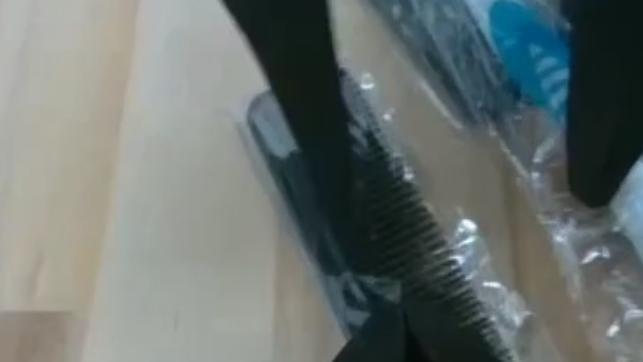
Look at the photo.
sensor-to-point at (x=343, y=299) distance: 12 cm
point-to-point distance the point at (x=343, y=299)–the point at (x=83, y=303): 6 cm
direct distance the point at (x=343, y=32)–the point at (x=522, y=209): 7 cm
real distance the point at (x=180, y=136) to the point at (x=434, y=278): 7 cm
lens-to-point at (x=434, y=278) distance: 12 cm
